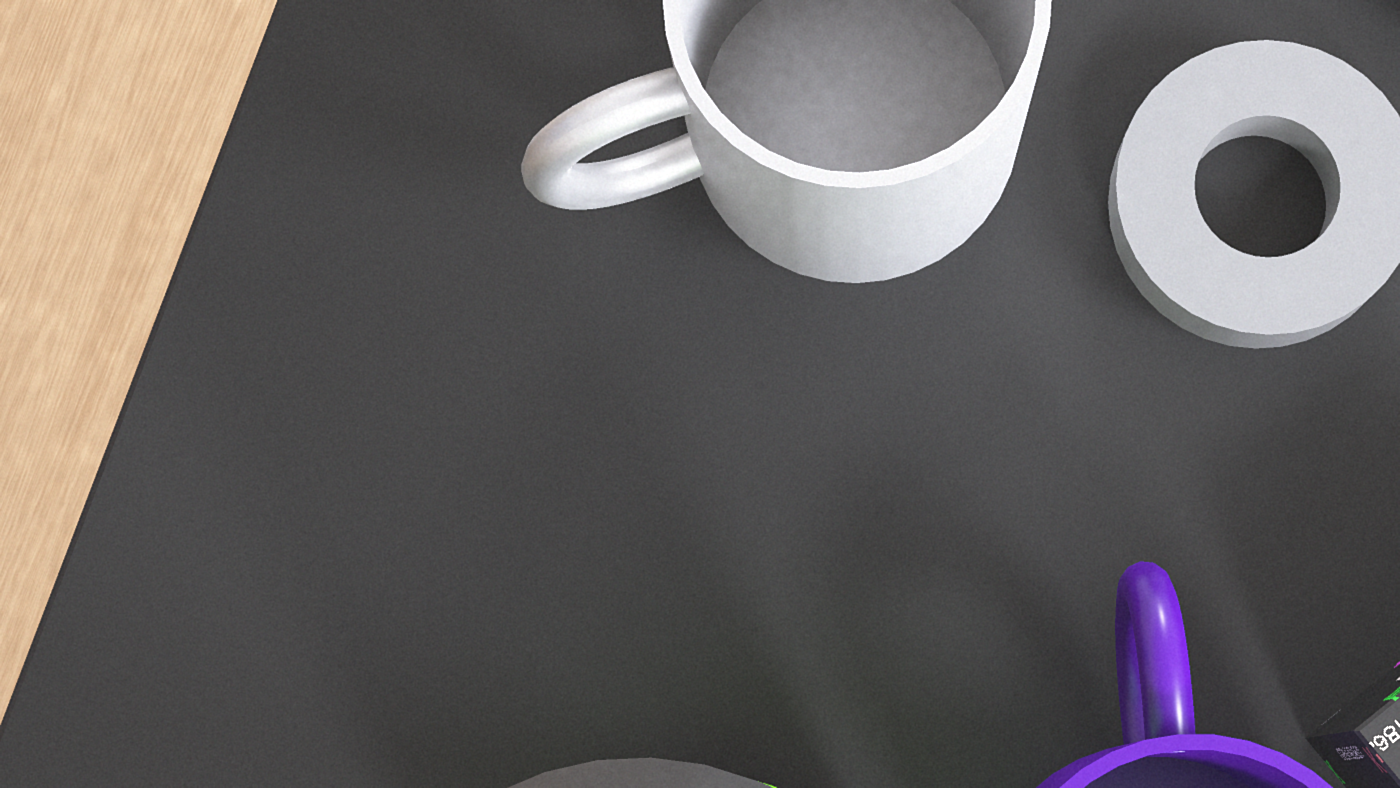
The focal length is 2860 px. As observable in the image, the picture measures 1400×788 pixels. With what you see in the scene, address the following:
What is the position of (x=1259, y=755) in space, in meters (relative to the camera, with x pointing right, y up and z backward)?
(0.108, -0.070, -0.554)

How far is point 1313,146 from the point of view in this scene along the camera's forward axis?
63.9cm

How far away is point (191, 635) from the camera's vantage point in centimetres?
64.6

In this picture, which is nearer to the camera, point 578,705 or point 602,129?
point 602,129

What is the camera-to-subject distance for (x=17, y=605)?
1.417 meters

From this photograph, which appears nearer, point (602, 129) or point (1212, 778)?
point (602, 129)

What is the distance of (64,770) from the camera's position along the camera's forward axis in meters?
0.643

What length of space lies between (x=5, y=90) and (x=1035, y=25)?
998mm

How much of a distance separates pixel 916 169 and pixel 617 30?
13.3 centimetres

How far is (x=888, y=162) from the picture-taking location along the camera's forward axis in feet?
2.132

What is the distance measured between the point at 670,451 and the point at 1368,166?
0.167m

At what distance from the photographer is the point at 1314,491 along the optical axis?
63.8 centimetres

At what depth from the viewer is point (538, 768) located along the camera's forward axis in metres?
0.638

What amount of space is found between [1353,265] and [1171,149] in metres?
0.047

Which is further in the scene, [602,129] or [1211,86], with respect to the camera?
[1211,86]

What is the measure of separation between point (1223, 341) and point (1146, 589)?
87 millimetres

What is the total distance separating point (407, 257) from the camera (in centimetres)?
65.6

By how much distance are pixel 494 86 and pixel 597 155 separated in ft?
0.096

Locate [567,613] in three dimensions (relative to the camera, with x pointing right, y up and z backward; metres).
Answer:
(-0.030, -0.049, -0.643)

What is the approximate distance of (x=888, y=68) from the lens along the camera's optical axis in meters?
0.653

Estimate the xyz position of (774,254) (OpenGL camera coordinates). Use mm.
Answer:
(17, 31, -641)
